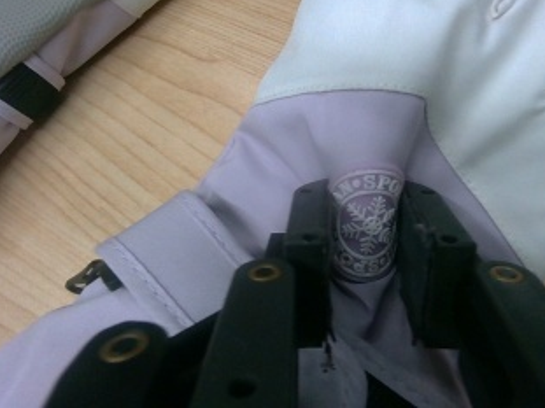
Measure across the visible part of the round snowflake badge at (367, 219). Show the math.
Actual size ≈ 2.7 cm
Opposite edges: (367, 170), (367, 281)
Apparent size = 281 - 170 = 111 px
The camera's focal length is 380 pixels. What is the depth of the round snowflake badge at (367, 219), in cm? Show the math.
Depth = focal length * actual size / apparent size = 380 * 2.7 / 111 = 9.2 cm
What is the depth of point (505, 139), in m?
0.10
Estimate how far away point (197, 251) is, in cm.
9.4
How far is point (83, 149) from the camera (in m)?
0.15
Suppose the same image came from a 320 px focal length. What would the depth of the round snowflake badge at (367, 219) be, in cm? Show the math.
Depth = focal length * actual size / apparent size = 320 * 2.7 / 111 = 7.8 cm
